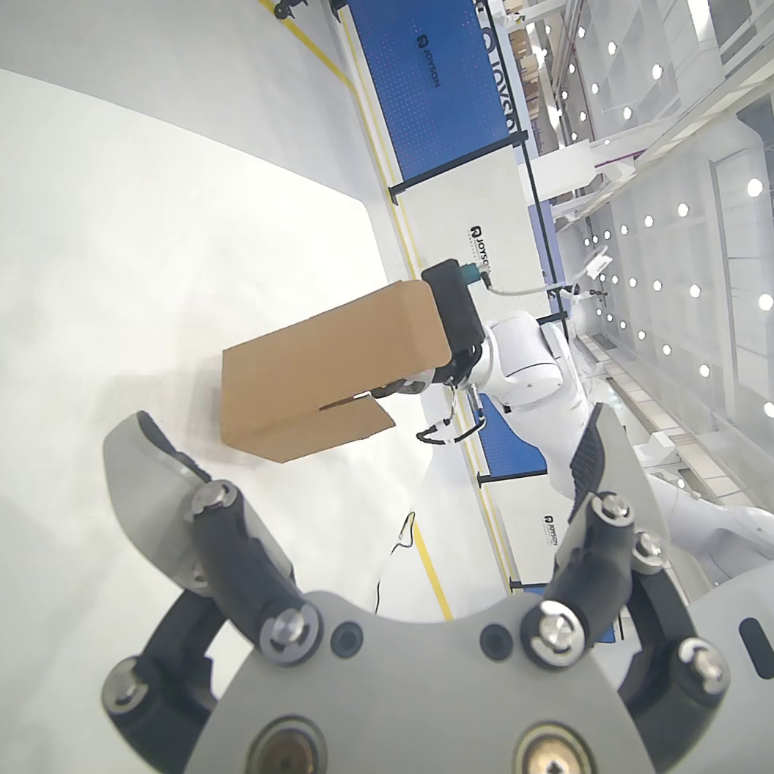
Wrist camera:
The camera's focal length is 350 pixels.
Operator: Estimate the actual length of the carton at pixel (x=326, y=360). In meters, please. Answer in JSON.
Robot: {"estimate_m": 0.188}
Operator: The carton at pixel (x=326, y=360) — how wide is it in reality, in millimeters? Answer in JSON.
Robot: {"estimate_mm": 114}
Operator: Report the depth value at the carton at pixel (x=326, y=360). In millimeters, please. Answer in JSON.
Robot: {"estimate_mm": 257}
